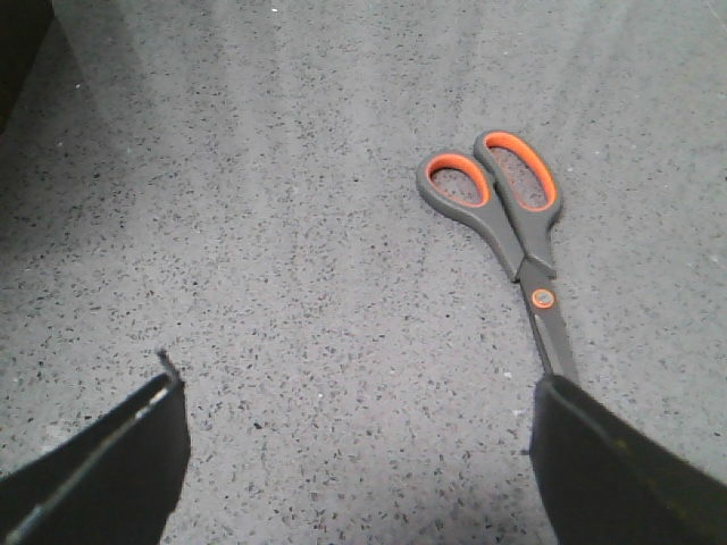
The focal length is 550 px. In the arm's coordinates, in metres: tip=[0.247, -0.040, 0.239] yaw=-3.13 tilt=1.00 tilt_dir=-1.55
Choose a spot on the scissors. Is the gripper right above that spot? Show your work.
Scissors: at (514, 226)
Where the gripper would land: (375, 538)
Offset right in the picture ≈ 0.081 m
Offset up in the picture ≈ 0.151 m
Picture right, in the arm's axes = (cos(yaw), sin(yaw)) = (cos(-3.13), sin(-3.13)) = (-1.000, -0.012)
Picture up, in the arm's axes = (-sin(yaw), cos(yaw)) = (0.012, -1.000)
Move = offset right × picture right + offset up × picture up = 0.081 × (-1.000, -0.012) + 0.151 × (0.012, -1.000) = (-0.079, -0.152) m
Goal = tip + move = (0.247, -0.040) + (-0.079, -0.152) = (0.168, -0.192) m
Length of the move = √((-0.079)² + (-0.152)²) = 0.171 m
Lined up (within 0.02 m)? 0.171 ≥ 0.02, so no
